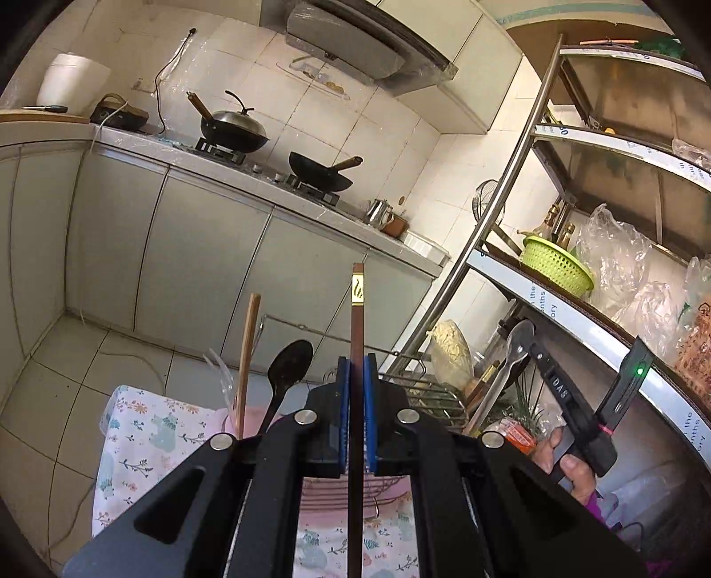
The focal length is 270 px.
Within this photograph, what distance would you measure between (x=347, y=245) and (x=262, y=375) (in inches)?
27.06

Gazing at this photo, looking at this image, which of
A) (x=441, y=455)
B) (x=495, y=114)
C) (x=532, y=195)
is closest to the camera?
(x=441, y=455)

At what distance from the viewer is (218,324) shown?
95.9cm

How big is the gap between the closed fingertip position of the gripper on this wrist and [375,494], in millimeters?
291

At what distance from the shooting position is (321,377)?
128.2 centimetres

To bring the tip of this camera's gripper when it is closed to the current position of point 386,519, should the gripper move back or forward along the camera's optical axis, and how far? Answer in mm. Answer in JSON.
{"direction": "forward", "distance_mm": 183}

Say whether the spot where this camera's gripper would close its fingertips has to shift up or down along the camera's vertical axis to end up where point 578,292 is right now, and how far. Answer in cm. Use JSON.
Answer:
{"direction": "up", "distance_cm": 3.6}

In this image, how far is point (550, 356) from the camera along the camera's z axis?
21.8 centimetres

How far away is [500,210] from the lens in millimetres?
585

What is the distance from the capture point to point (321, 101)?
1.176 meters

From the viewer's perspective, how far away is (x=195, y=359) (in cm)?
100.6

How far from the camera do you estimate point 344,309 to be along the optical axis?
3.722 feet

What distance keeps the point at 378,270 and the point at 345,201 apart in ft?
1.953

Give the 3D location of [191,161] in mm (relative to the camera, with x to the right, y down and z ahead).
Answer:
(-510, -408, 662)

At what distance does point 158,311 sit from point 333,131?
1.208 meters

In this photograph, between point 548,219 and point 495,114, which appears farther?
point 495,114

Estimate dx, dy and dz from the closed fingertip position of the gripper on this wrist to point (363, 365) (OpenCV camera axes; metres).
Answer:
(0.003, -0.003, -0.013)

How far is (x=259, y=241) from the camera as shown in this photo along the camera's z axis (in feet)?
2.888

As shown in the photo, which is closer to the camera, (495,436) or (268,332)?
(495,436)

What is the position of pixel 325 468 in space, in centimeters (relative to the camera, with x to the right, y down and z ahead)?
(-0.9, 5.0, 6.7)

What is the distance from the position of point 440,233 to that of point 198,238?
1.074 metres

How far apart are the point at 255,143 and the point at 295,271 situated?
567mm

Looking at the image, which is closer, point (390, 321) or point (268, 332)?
point (268, 332)

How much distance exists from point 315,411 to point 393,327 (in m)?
1.217

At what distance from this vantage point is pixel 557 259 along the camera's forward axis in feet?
1.484

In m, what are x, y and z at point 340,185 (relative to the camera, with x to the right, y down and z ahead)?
(-0.068, -0.461, 1.111)

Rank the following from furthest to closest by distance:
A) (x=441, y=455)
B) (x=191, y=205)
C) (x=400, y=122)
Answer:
(x=400, y=122)
(x=191, y=205)
(x=441, y=455)
